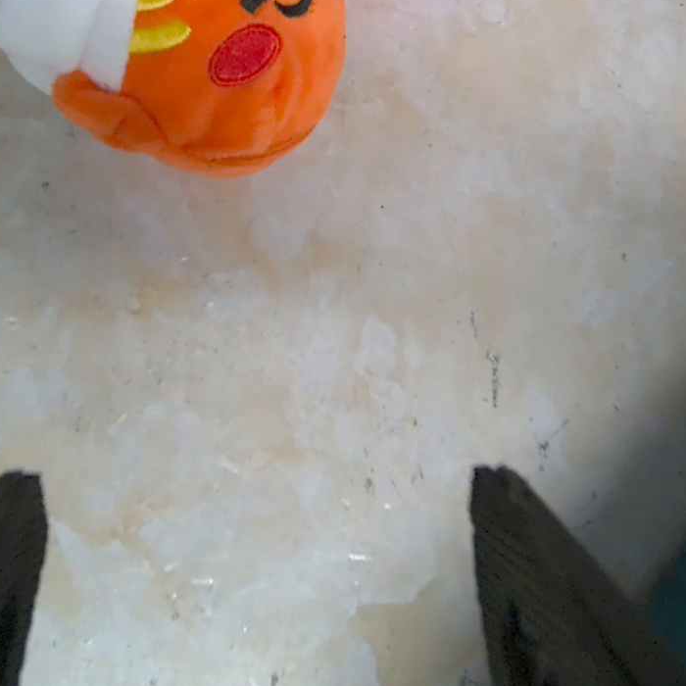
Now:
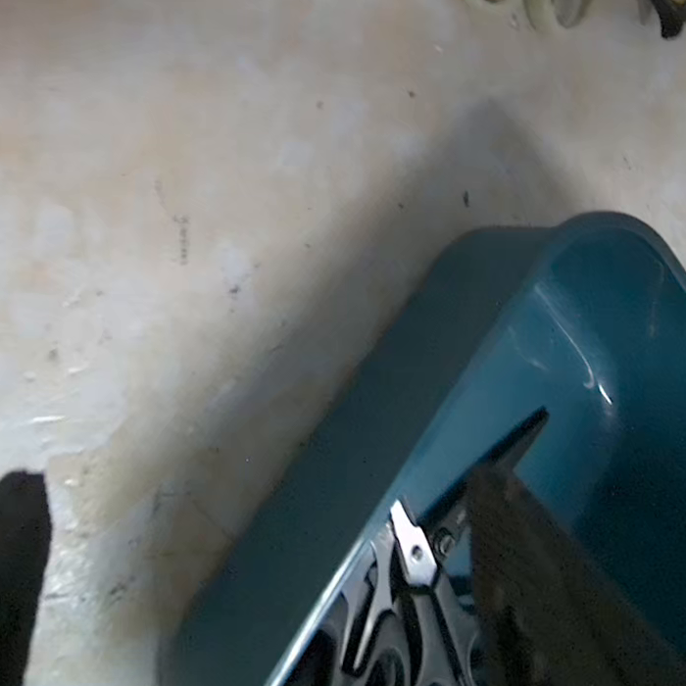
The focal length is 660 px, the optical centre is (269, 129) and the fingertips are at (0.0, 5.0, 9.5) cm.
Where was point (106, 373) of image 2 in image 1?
[417, 517]
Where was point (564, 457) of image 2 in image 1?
out of view
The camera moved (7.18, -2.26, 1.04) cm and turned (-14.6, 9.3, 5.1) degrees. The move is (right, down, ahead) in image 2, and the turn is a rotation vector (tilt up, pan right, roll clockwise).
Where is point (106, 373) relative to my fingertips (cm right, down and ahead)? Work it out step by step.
Same point in image 1: (417, 517)
Lens distortion: small
With the camera's turn undone = (417, 517) rotated by (14.6, -9.3, -5.1) degrees = (321, 302)
Parallax in x = 321 − 106 = 215 px
Pixels from centre = 321 − 269 = 52 px
Depth = (focal length × move right − pixels from centre × move ahead) ÷ parallax = (660 × 7.18 − 52 × 1.04) ÷ 215 = (4738.8 − 54.08) ÷ 215 = 4684.72 ÷ 215 = 21.8 cm
Right of the camera ≈ -5.4 cm
Down from the camera ≈ 7.5 cm
Offset = (right, down, depth) − fingertips = (-5.4, 7.5, 21.8) − (0.0, 5.0, 9.5) = (-5.4, 2.5, 12.3) cm
Between the fingers? no
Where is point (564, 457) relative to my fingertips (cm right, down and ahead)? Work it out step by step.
Same point in image 1: out of view, so can't triangulate
Depth by eye ≈ 30.0 cm
Right of the camera ≈ 13.5 cm
Down from the camera ≈ 14.0 cm
Offset = (right, down, depth) − fingertips = (13.5, 14.0, 30.0) − (0.0, 5.0, 9.5) = (13.5, 9.0, 20.5) cm
Between the fingers? no
